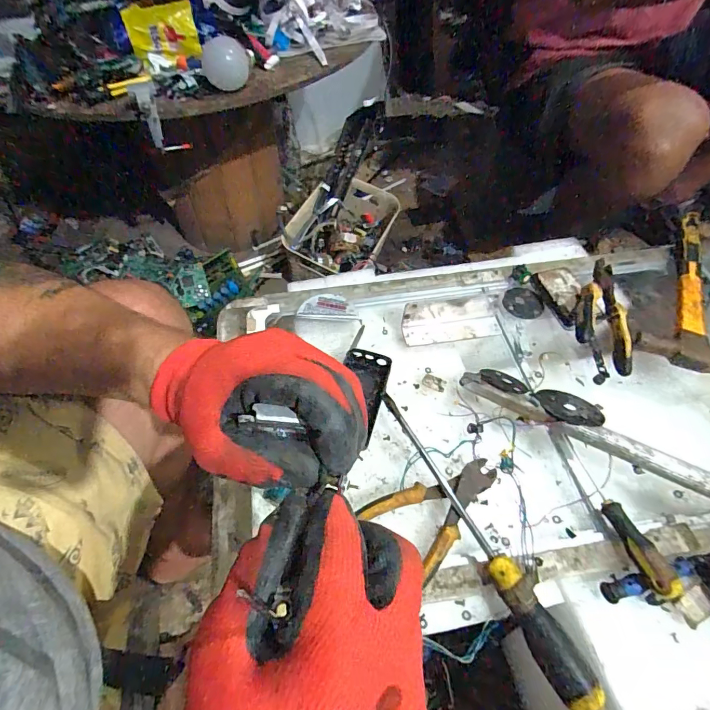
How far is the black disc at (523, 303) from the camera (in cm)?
59.0
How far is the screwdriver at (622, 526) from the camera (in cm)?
41.9
